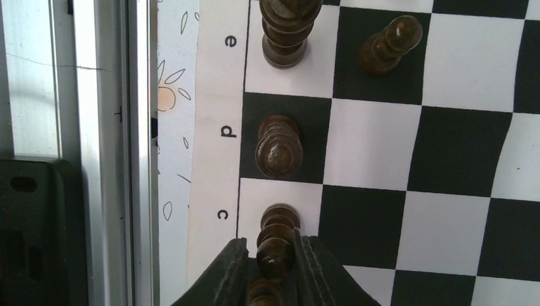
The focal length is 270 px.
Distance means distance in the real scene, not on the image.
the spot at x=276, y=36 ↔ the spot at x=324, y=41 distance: 4 cm.
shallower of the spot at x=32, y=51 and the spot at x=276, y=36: The spot at x=276, y=36.
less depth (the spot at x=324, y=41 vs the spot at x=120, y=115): The spot at x=324, y=41.
